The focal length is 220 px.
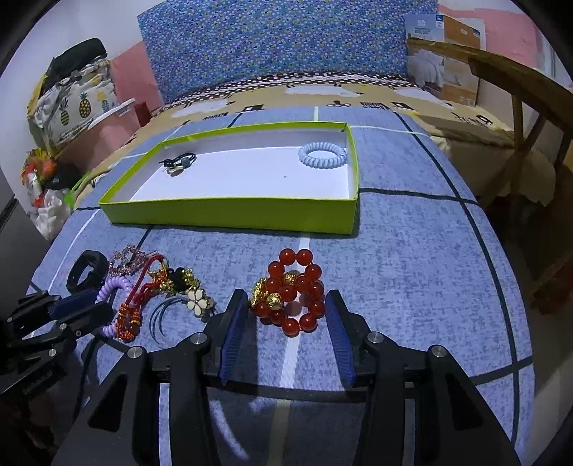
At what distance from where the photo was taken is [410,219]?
0.16m

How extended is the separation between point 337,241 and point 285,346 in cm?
8.2

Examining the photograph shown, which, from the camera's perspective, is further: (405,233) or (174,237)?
(174,237)

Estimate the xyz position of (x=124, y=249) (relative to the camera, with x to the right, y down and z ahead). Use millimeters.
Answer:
(-148, 8, 163)

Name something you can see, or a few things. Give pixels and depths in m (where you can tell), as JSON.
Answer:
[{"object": "red bead bracelet", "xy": [292, 290]}, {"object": "blue cloth", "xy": [412, 269], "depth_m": 0.132}]

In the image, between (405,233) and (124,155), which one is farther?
(124,155)

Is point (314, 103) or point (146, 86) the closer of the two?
point (314, 103)

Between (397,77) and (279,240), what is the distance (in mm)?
1534

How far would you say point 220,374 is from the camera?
62mm

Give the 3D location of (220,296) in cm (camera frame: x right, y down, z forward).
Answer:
(-4.2, 3.7, 13.8)

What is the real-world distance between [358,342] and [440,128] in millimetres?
640

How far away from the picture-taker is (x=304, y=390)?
94mm

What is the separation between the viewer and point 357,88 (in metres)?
0.83

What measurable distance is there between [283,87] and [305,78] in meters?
0.24

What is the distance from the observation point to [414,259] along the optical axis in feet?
0.45

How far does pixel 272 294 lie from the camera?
0.378 feet

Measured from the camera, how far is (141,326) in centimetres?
12.5

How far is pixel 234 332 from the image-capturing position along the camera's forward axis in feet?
0.28
